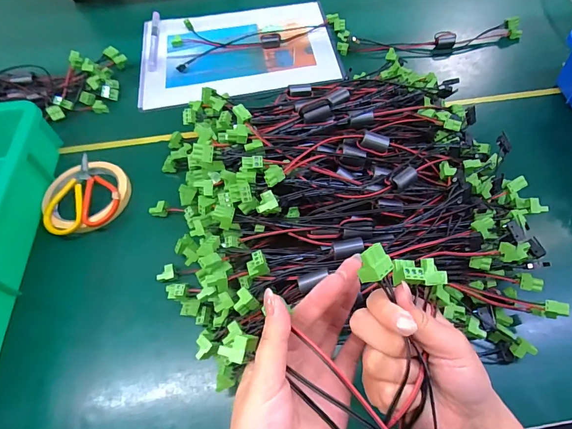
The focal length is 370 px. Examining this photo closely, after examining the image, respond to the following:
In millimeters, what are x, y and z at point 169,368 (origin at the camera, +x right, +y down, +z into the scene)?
(-108, 147, 372)

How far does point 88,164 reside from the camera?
50.0cm

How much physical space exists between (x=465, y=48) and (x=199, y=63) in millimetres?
429

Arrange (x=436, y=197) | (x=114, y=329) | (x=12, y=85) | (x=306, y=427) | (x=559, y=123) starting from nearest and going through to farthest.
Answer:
(x=306, y=427) → (x=436, y=197) → (x=114, y=329) → (x=559, y=123) → (x=12, y=85)

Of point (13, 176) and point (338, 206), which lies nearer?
point (338, 206)

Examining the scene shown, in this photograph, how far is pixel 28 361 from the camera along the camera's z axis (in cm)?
39.4

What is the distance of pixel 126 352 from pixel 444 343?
0.31 metres

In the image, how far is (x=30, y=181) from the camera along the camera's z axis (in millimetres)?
459

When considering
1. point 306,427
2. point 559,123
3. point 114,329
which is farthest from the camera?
point 559,123

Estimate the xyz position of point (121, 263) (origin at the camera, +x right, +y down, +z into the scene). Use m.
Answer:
(-0.181, 0.055, 0.446)

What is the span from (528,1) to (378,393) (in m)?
0.77

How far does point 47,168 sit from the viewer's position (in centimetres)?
49.5

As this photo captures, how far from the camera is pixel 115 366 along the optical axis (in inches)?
15.08

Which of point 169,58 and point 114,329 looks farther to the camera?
point 169,58

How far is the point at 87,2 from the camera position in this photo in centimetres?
75.9

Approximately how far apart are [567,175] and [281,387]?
43.8 cm

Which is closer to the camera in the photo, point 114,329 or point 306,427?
point 306,427

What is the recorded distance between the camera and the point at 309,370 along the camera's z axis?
235 millimetres

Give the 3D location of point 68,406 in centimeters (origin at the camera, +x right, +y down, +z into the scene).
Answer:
(-19.6, 17.6, 37.0)

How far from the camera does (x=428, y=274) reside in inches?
9.01

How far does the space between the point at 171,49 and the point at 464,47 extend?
477mm

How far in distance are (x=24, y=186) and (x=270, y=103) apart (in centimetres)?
28.6

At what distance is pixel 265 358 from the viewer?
20.3 cm
